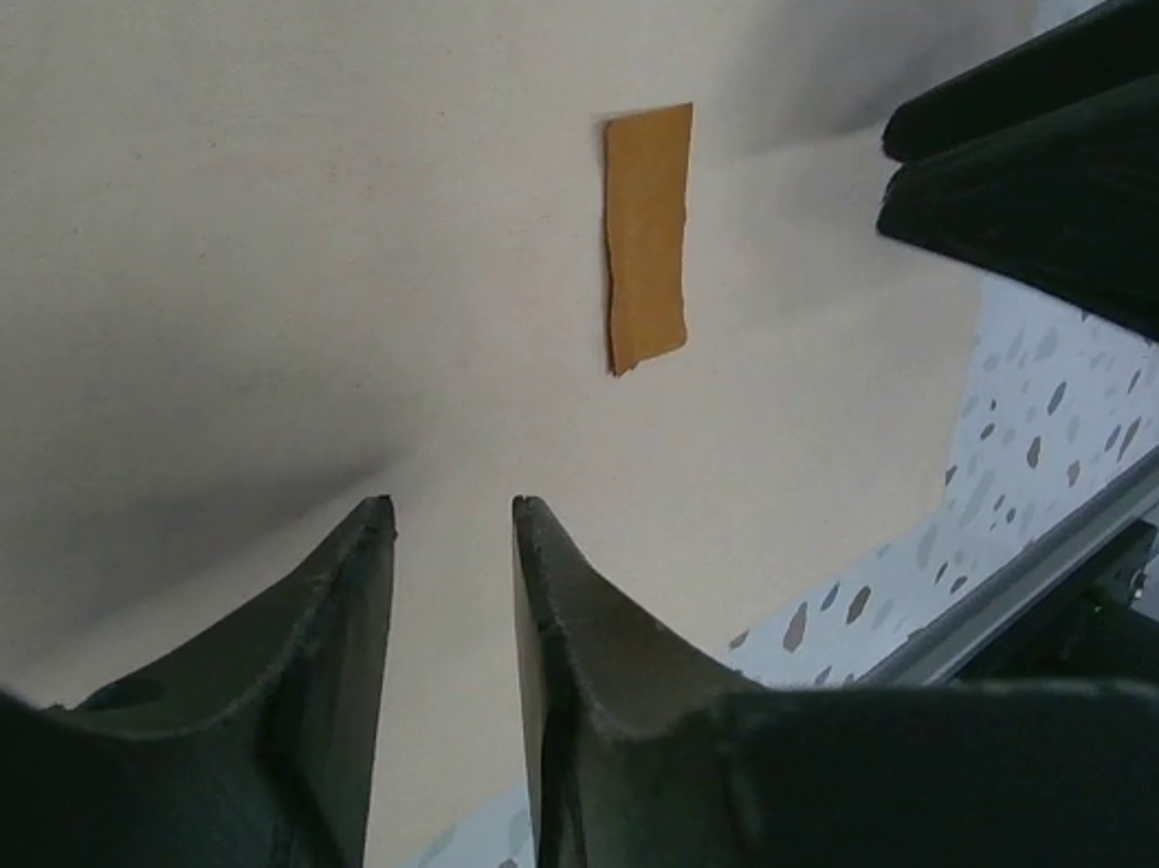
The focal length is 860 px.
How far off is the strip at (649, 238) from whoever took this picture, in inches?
It's about 7.3 inches away.
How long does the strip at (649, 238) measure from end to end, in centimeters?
Around 5.6 centimeters long.
